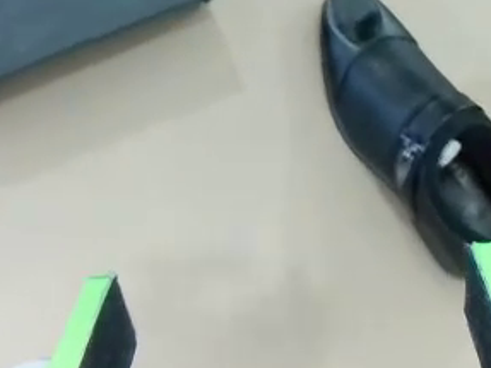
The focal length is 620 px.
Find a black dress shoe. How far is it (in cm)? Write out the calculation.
Location: (414, 130)
Opposite edges: (371, 169), (465, 97)
Apparent span = sqrt((465 - 371)**2 + (169 - 97)**2) = 118 px
Actual span ~ 9.1 cm
Distance = focal length * actual span / apparent span = 620 * 9.1 / 118 = 47.8 cm
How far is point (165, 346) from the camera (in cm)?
44.7
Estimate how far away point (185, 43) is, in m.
0.520
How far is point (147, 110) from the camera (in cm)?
50.0
